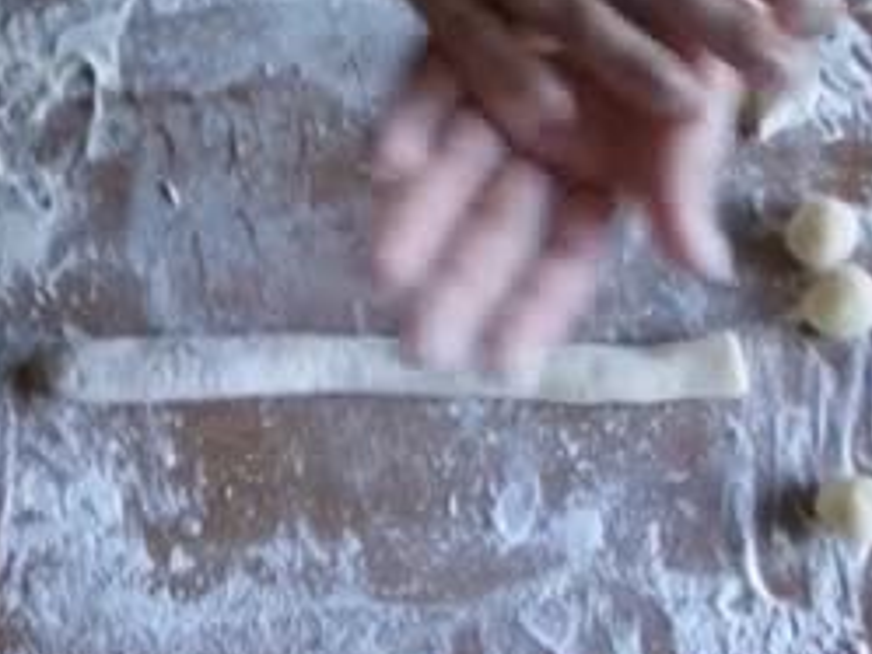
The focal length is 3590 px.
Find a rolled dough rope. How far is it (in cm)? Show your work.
Position in the image: (376, 368)
Endpoints: (33, 368), (740, 375)
Size in the image = sqrt((740 - 33)^2 + (375 - 368)^2) = 707 px
Real size ≈ 25.0 cm
Depth = focal length * real size / size in the image = 3590 * 25.0 / 707 = 126.9 cm
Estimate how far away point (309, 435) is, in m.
1.27
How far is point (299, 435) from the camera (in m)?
1.27
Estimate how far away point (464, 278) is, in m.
1.19
